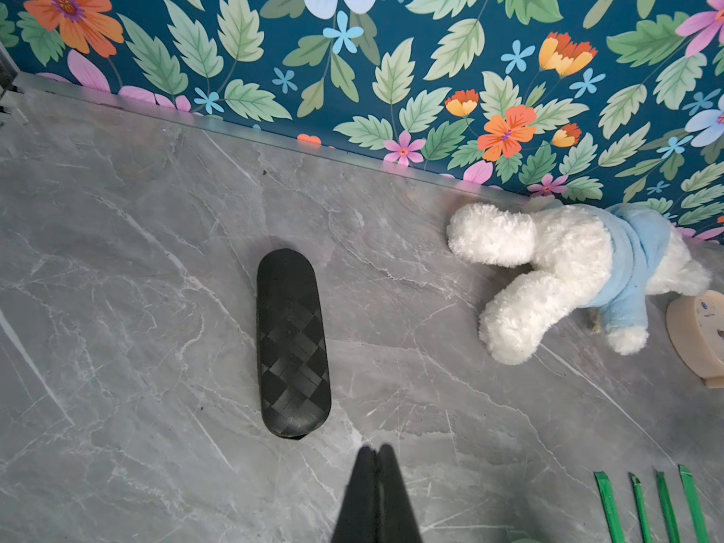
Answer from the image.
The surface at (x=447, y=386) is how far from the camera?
13.5 inches

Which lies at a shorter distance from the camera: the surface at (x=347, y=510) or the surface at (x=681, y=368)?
the surface at (x=347, y=510)

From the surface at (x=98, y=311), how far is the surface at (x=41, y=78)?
10.9 inches

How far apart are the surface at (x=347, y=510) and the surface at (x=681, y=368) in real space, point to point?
23.3 inches

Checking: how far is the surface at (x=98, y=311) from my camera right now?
11.8 inches

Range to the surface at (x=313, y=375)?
11.2 inches

